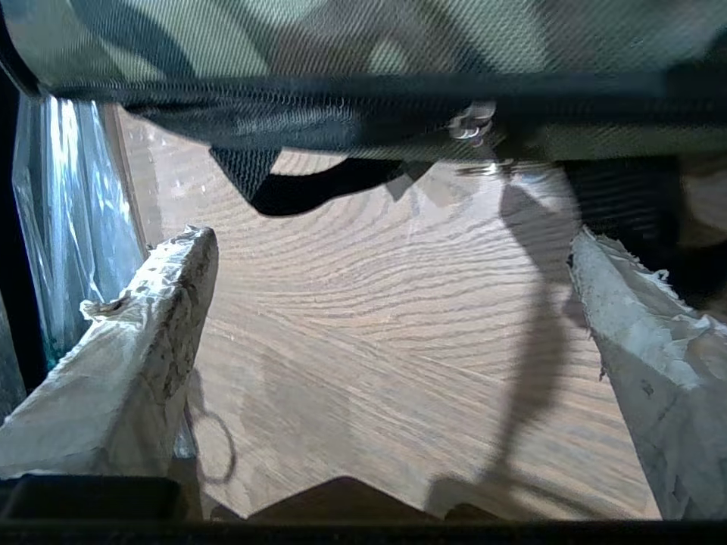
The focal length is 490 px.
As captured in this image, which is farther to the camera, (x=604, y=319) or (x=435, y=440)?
(x=435, y=440)

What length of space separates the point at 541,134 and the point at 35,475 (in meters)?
0.119

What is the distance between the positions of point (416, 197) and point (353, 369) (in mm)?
145

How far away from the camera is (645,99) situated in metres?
0.099

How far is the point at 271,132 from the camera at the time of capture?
0.159m

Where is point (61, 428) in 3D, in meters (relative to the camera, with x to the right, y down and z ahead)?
(-0.043, 0.022, 0.068)

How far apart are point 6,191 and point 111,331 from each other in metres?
0.490

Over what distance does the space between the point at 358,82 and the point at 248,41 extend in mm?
34

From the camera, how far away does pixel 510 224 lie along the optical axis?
276mm

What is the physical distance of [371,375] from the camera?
0.364m

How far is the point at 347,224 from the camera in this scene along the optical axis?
1.125 ft

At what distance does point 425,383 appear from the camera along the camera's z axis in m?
0.338

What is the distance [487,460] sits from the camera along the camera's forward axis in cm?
32.5

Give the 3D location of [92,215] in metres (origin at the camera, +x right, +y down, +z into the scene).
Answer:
(-0.265, -0.056, 0.474)

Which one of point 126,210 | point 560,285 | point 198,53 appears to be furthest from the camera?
point 126,210

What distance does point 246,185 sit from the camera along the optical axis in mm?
203

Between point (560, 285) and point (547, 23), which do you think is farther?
point (560, 285)

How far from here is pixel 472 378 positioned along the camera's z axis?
31.5 cm

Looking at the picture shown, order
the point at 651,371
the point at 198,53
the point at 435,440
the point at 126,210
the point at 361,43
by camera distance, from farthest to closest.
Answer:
the point at 126,210 → the point at 435,440 → the point at 198,53 → the point at 361,43 → the point at 651,371

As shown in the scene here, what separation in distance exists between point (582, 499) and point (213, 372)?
34.2 cm

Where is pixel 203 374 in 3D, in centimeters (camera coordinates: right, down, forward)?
(-16.4, 10.4, 49.8)

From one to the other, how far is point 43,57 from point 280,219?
0.208m
